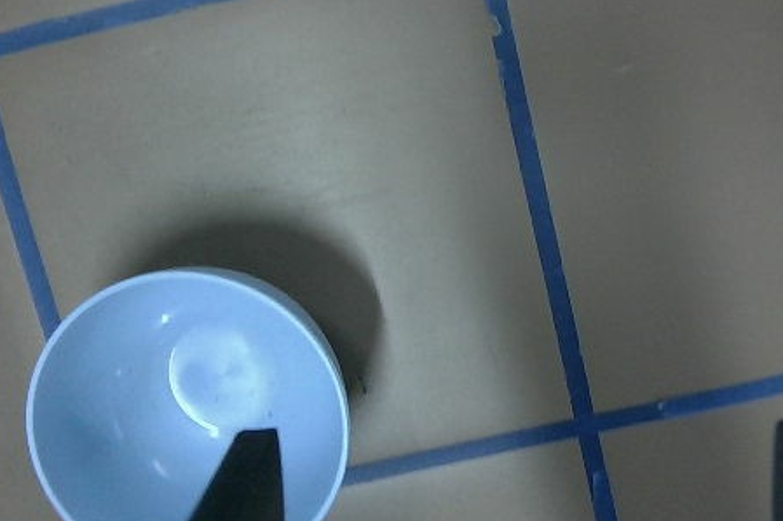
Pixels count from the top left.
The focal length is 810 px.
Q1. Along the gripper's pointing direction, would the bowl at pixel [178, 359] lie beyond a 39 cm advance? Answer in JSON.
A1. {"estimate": false}

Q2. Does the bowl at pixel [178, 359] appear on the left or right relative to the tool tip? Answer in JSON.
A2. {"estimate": "left"}

